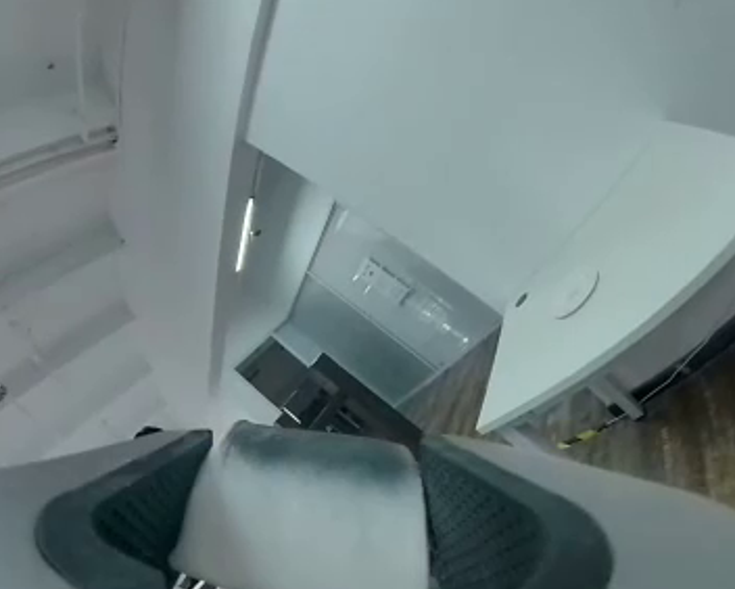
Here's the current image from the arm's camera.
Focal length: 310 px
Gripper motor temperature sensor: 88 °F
Checking: how far is the spot at [49, 243] from my camera right now in metres?
Answer: Around 1.84m.
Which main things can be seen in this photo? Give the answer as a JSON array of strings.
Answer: ["table", "round flat disc", "wall", "wooden floor", "glass panel", "tube light", "gripper"]
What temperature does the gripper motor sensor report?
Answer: The gripper motor sensor reports 88 °F.
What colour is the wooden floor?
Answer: Brown
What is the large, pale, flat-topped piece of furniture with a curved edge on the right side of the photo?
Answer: A table or desk
How far apart, point to point, are the spot at [364, 406] and the spot at [80, 180] in metres?
Answer: Around 2.85m.
Please estimate how far the round white plate at [573, 291] lies from the spot at [287, 201]. (in metres)
Answer: Around 3.43m.
farther from camera: the spot at [80, 180] than the round white plate at [573, 291]? Reply YES or NO.
Answer: YES.
